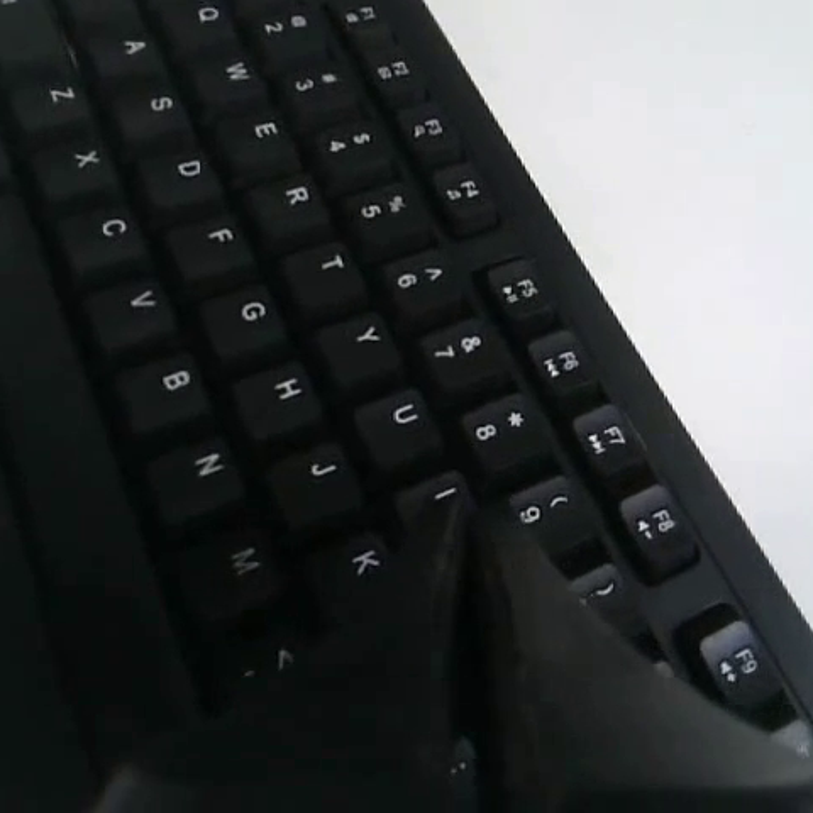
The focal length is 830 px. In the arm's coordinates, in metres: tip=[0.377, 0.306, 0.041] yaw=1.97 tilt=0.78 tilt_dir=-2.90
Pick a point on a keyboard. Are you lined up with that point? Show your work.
Keyboard: at (256, 300)
Spot straight below the gripper: (432, 631)
Offset right in the image ~ -0.037 m
Offset up in the image ~ 0.063 m
Image right, in the arm's axes = (cos(yaw), sin(yaw)) = (cos(1.97), sin(1.97)) = (-0.389, 0.921)
Image up, in the arm's axes = (-sin(yaw), cos(yaw)) = (-0.921, -0.389)
Move = offset right * image right + offset up * image up = -0.037 * (-0.389, 0.921) + 0.063 * (-0.921, -0.389) = (-0.044, -0.059) m
New position = tip + move = (0.377, 0.306) + (-0.044, -0.059) = (0.333, 0.247) m
Distance to move = sqrt((-0.044)**2 + (-0.059)**2) = 0.074 m
Lined up (within 0.02 m)? 0.074 >= 0.02, so no
